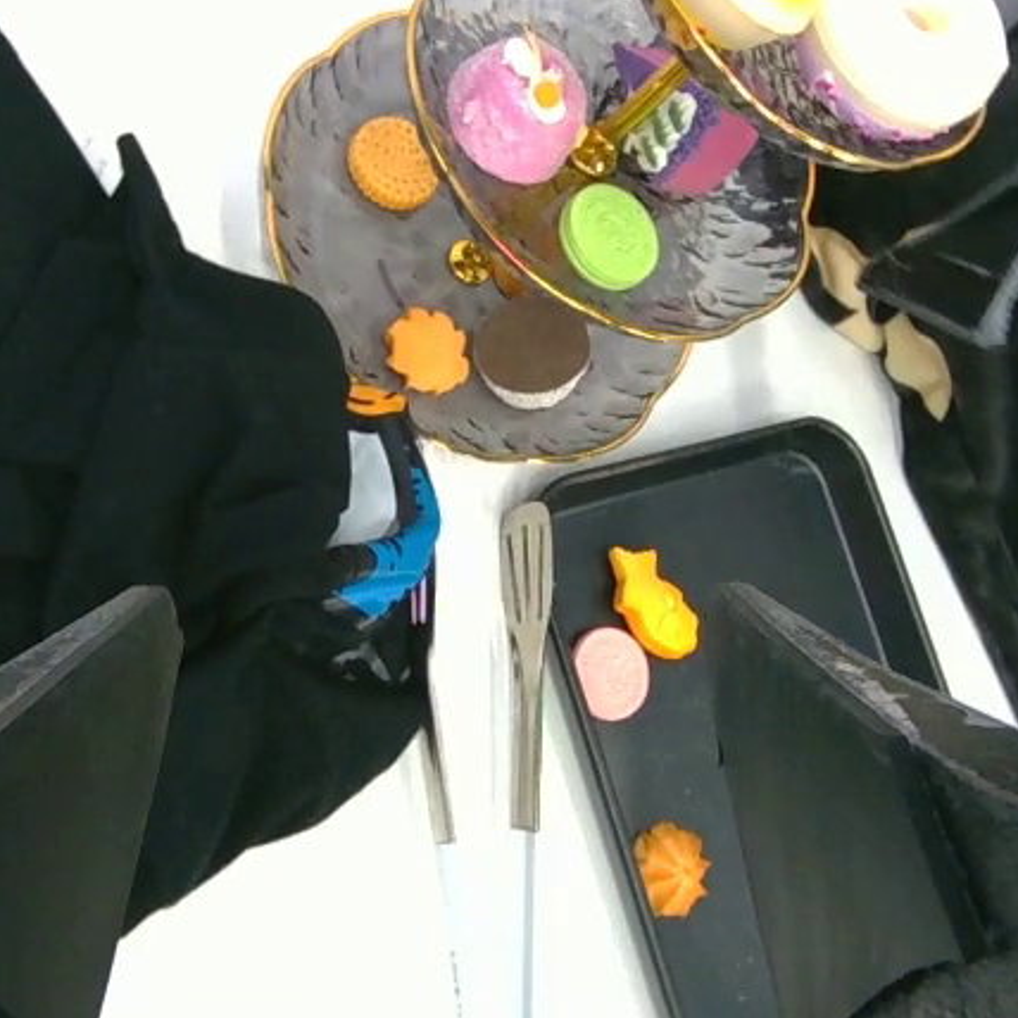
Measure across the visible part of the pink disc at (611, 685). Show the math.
Physical size ≈ 4.3 cm
Opposite edges: (611, 629), (611, 719)
Apparent size = 719 − 629 = 90 px
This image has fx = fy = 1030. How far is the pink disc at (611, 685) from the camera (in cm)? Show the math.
Depth = focal length × physical size ÷ apparent size = 1030 × 4.3 ÷ 90 = 49.2 cm
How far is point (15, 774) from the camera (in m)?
0.092
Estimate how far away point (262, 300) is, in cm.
39.8
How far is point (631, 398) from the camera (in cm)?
52.7
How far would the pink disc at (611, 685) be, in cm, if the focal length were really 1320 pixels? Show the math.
Depth = focal length × physical size ÷ apparent size = 1320 × 4.3 ÷ 90 = 63.1 cm
